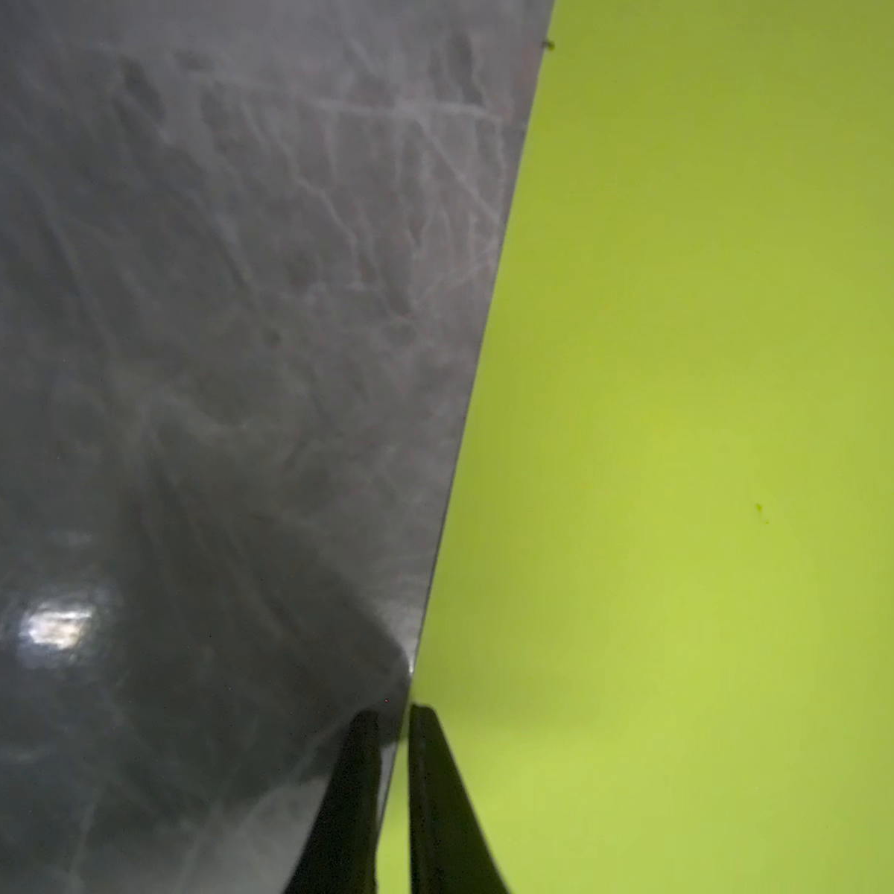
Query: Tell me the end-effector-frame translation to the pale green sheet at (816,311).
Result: Right 9.0 centimeters, then up 6.4 centimeters, then forward 4.7 centimeters
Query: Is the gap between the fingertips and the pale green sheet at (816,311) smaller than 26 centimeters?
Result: Yes
